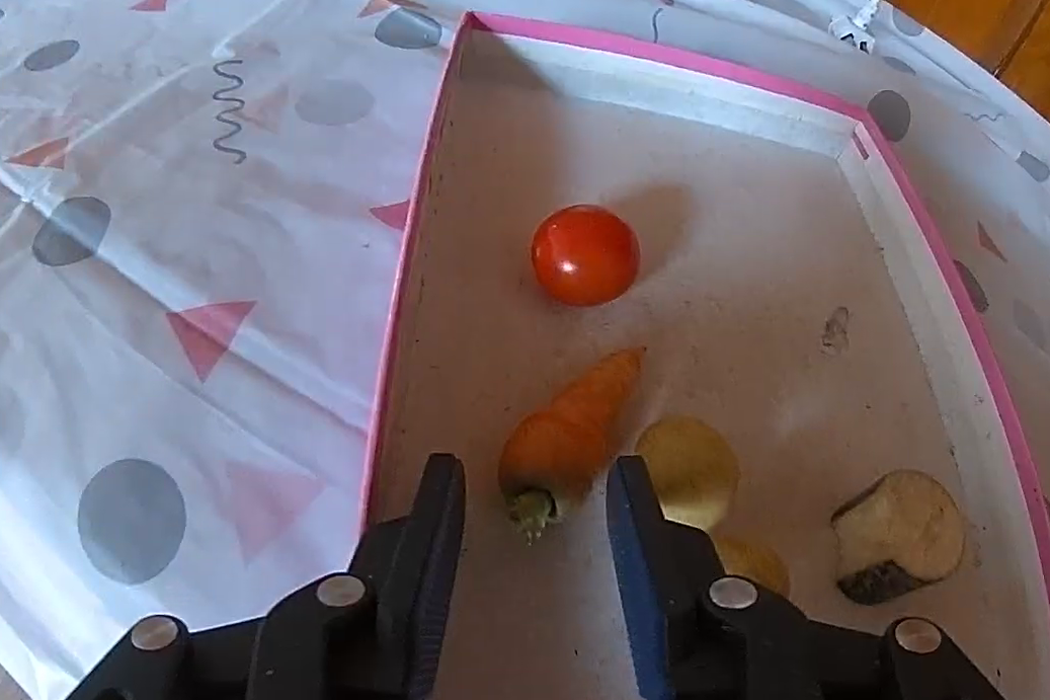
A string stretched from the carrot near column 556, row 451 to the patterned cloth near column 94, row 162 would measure 0.189 m.
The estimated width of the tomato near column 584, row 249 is 0.030 m.
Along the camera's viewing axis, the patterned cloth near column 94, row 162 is 0.180 m out.
